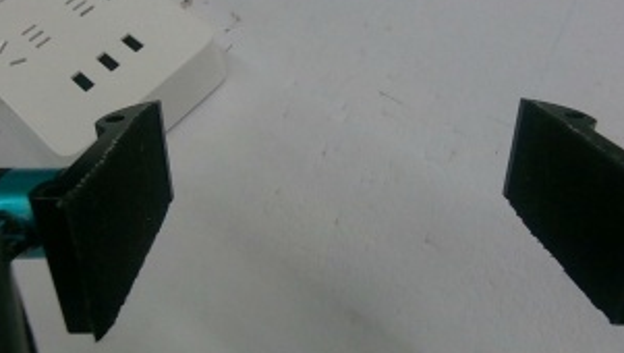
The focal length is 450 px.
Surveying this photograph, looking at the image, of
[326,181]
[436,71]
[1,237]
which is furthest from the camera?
[436,71]

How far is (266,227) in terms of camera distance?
7.54 inches

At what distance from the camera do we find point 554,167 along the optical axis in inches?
3.67

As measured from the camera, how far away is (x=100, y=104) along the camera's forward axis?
0.182m

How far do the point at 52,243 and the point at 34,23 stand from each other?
0.591 feet

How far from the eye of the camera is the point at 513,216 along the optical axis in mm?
189

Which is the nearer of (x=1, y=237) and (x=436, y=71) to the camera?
(x=1, y=237)

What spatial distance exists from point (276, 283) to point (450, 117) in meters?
0.109

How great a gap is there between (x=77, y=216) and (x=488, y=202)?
0.164m

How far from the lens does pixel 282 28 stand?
0.780 ft

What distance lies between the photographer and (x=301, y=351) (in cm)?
17.1

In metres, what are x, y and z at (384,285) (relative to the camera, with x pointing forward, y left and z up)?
(0.180, -0.028, -0.043)

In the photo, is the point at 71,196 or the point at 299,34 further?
the point at 299,34

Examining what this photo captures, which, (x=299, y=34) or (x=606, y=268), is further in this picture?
(x=299, y=34)

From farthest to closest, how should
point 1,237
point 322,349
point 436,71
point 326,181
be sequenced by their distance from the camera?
point 436,71, point 326,181, point 322,349, point 1,237

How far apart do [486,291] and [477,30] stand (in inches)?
5.19

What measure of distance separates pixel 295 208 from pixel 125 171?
0.111 m

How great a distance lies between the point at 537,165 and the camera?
98 mm

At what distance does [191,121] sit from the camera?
0.215 metres

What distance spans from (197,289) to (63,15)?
144mm

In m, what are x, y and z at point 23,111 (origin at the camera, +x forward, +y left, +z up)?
(0.184, 0.121, 0.027)

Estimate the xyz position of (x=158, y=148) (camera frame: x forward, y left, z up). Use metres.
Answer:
(0.107, 0.037, 0.007)

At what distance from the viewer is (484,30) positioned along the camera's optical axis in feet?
0.752
